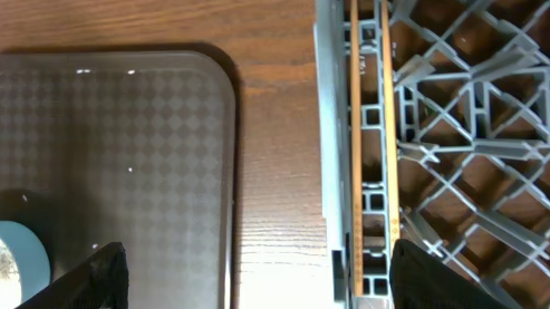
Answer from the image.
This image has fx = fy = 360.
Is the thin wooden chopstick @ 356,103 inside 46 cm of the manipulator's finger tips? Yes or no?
yes

